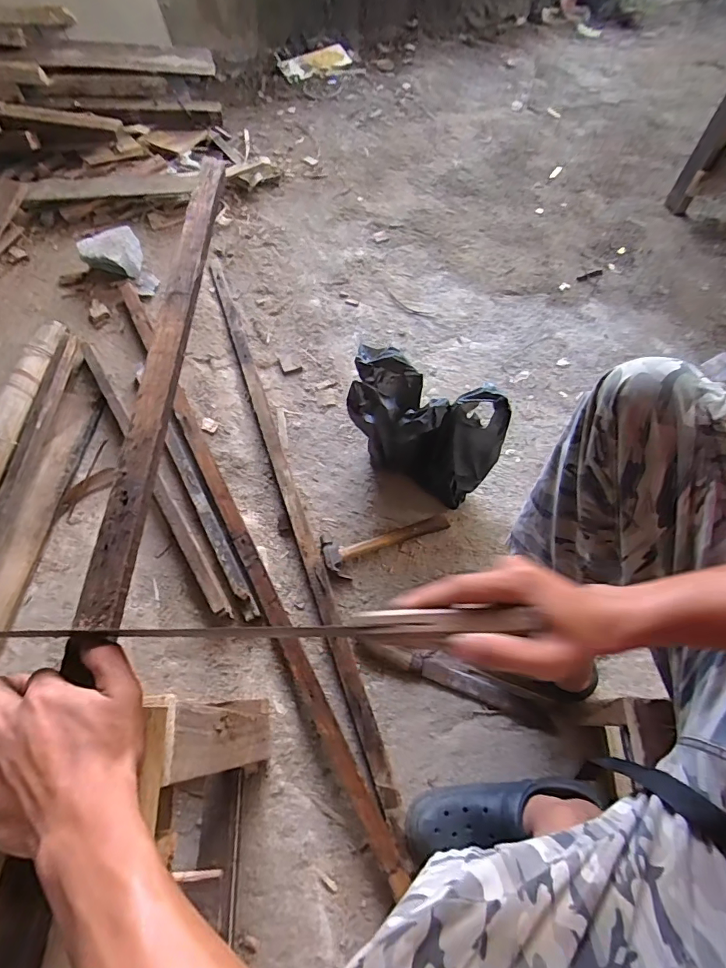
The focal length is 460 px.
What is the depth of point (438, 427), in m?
0.78
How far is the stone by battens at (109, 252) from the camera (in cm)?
110.9
